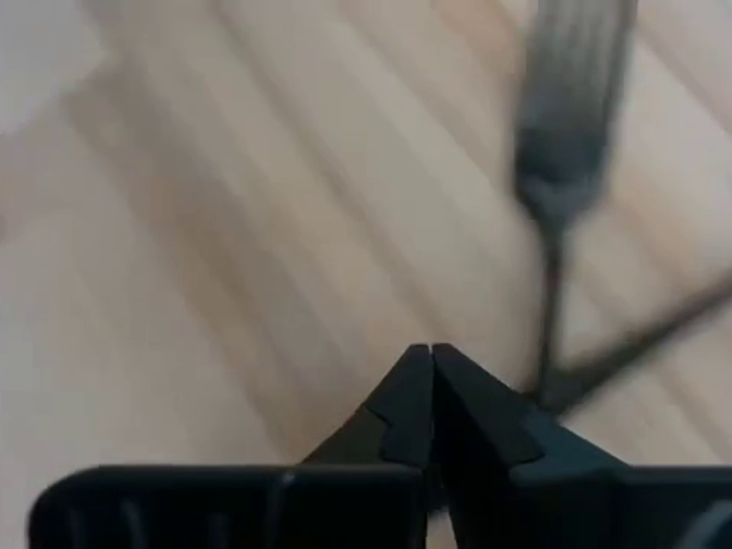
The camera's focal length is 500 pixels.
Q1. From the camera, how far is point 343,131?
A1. 0.137 m

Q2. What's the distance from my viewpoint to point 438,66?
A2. 0.137 m

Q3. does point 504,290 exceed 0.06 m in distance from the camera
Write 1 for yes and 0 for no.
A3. 1

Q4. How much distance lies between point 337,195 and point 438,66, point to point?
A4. 0.046 m

